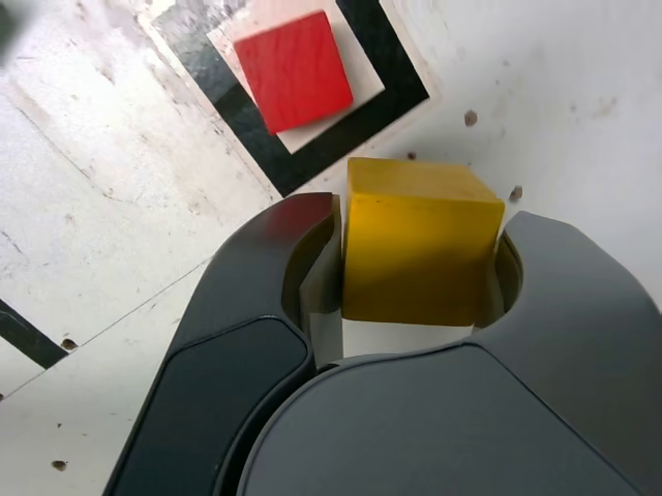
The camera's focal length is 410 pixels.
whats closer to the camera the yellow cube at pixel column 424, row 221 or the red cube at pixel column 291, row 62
That would be the yellow cube.
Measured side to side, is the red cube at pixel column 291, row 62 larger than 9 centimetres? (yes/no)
no
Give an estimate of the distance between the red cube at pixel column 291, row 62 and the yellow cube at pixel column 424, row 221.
About 5 inches.
